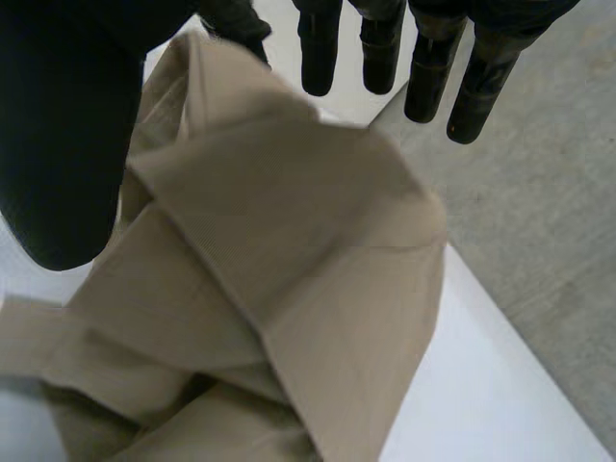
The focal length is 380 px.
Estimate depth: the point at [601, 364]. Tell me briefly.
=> Somewhere near 22.9 in.
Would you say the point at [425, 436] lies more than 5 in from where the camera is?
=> Yep.
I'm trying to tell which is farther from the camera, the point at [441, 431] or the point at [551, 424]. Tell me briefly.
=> Looks like the point at [551, 424].
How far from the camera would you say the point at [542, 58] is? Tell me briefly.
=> Estimated at 28.8 in.
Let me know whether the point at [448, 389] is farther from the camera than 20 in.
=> Nope.
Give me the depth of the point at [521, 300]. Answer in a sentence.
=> Its depth is about 26.6 in.
